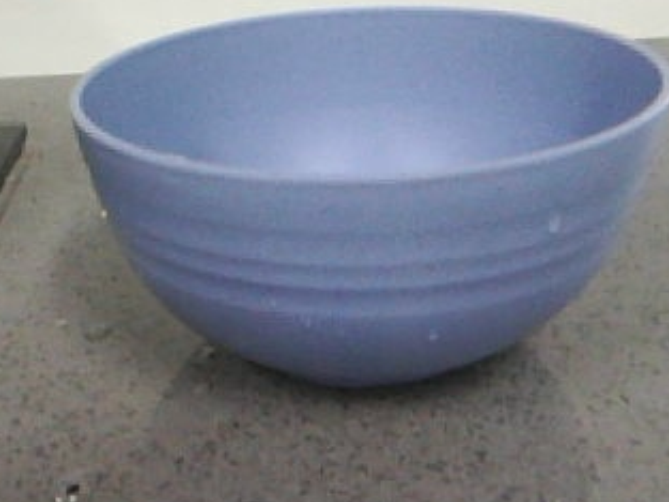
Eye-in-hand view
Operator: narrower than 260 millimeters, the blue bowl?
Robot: yes
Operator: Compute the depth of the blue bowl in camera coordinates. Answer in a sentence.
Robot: Its depth is about 202 millimeters.
